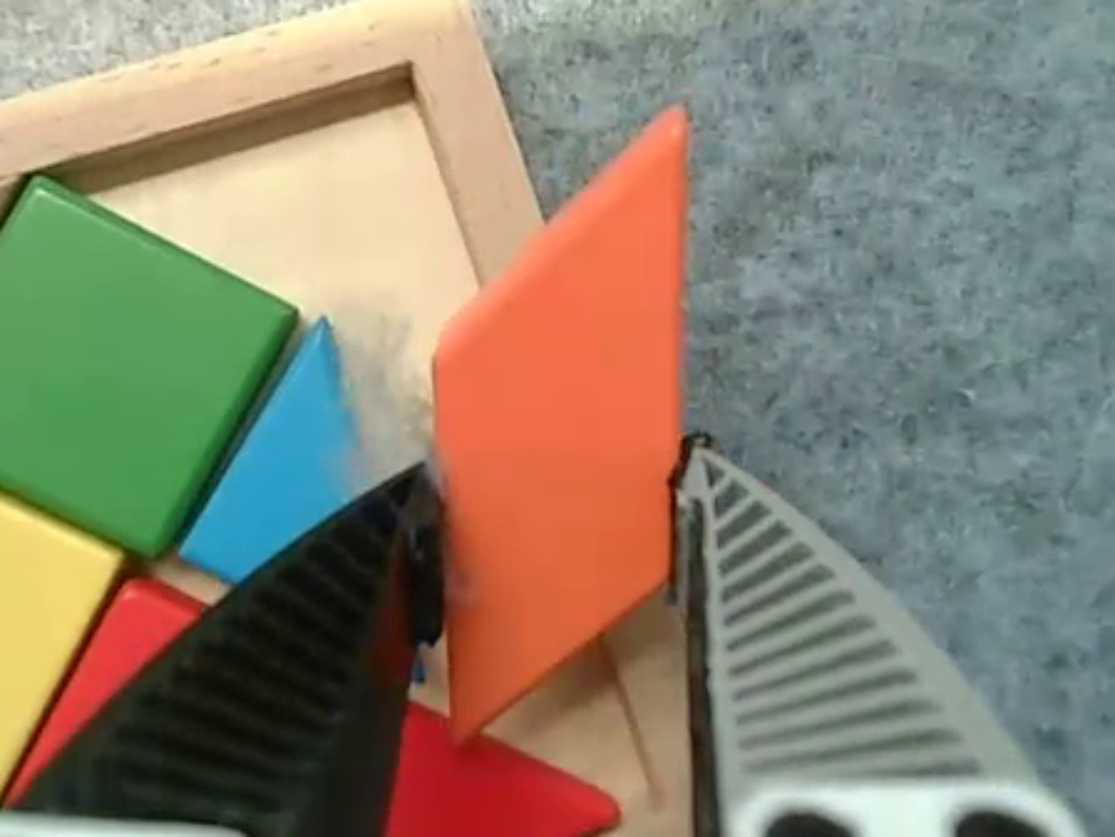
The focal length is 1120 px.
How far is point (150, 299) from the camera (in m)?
0.136
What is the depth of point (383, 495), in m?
0.123
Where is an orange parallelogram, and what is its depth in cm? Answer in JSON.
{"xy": [555, 368], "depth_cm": 12.2}
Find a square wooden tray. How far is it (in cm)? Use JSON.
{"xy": [329, 155], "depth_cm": 14.8}
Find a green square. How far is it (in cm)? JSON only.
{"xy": [90, 373], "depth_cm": 13.4}
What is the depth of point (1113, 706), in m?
0.159
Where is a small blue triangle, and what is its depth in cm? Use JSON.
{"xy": [289, 478], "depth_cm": 13.7}
